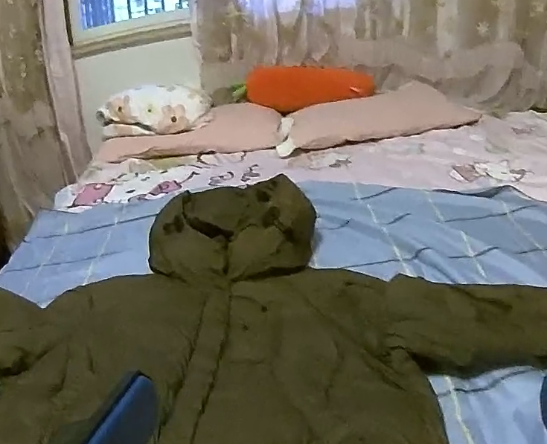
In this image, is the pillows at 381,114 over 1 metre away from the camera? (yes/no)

yes

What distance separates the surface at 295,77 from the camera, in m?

about 1.732 metres

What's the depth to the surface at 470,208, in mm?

about 950 millimetres

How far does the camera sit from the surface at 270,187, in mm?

about 927 millimetres

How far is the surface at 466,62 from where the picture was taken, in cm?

about 173.6 centimetres

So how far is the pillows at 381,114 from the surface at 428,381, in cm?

about 121.6 centimetres

